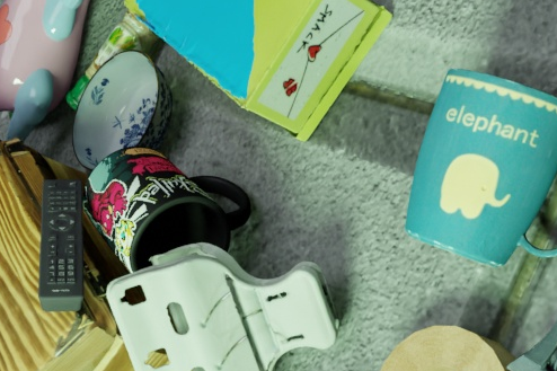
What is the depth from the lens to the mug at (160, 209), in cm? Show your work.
Edges: (87, 207), (253, 207)
Actual size parallel to the image plane ~ 12.9 cm
Size in the image = 253 - 87 = 166 px
Focal length ~ 1030 px
Distance from the camera = focal length * actual size / size in the image = 1030 * 12.9 / 166 = 80.0 cm
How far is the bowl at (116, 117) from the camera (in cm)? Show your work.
Edges: (145, 55), (85, 167)
Actual size parallel to the image plane ~ 11.4 cm
Size in the image = sqrt((145 - 85)**2 + (167 - 55)**2) = 127 px
Distance from the camera = focal length * actual size / size in the image = 1030 * 11.4 / 127 = 92.5 cm
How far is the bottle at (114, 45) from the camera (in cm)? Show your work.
Edges: (142, 20), (71, 109)
Actual size parallel to the image plane ~ 10.6 cm
Size in the image = sqrt((142 - 71)**2 + (109 - 20)**2) = 114 px
Distance from the camera = focal length * actual size / size in the image = 1030 * 10.6 / 114 = 95.8 cm
